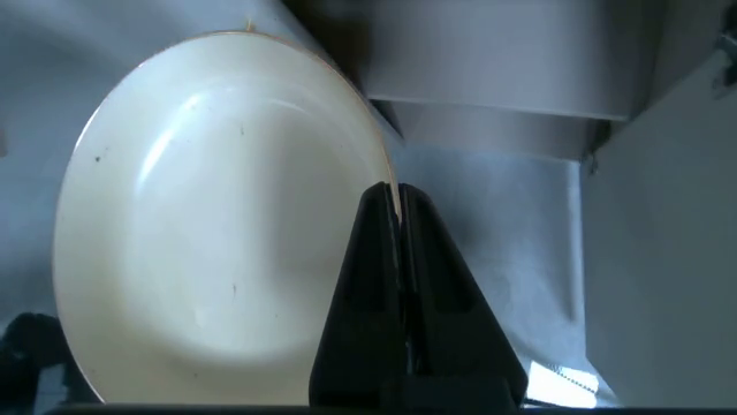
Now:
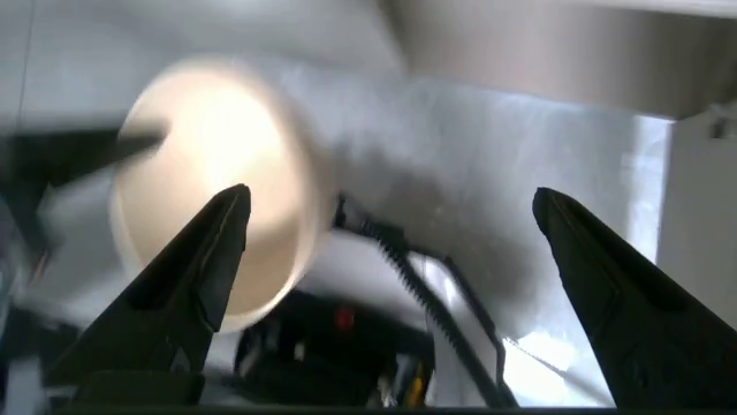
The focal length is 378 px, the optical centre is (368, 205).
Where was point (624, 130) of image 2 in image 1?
[559, 171]
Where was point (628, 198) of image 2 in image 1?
[569, 220]
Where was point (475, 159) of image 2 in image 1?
[457, 199]
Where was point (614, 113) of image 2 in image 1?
[550, 160]
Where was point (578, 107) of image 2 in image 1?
[525, 157]
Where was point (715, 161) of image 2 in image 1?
[596, 191]
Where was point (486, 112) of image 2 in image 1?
[461, 165]
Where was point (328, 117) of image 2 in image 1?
hidden
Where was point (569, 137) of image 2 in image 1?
[522, 179]
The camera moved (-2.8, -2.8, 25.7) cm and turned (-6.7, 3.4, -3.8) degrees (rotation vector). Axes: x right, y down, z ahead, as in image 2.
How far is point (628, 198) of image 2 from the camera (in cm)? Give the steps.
In image 1: (569, 220)
Lens distortion: small
With the camera's turn undone = (569, 220) rotated by (6.7, -3.4, 3.8) degrees = (541, 188)
Shift in x = 541 - 628 = -87 px
Pixels from centre = 541 - 368 = 173 px
Depth = (focal length × move right - pixels from centre × move ahead) / shift = (378 × (-2.8) - 173 × 25.7) / (-87) = (-1058.4 - 4446.1) / (-87) = -5504.5 / (-87) = 63.3 cm
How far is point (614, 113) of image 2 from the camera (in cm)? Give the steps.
In image 1: (550, 160)
Lens distortion: small
With the camera's turn undone = (550, 160) rotated by (6.7, -3.4, 3.8) degrees = (530, 128)
Shift in x = 530 - 614 = -84 px
Pixels from centre = 530 - 368 = 162 px
Depth = (focal length × move right - pixels from centre × move ahead) / shift = (378 × (-2.8) - 162 × 25.7) / (-84) = (-1058.4 - 4163.4) / (-84) = -5221.8 / (-84) = 62.2 cm
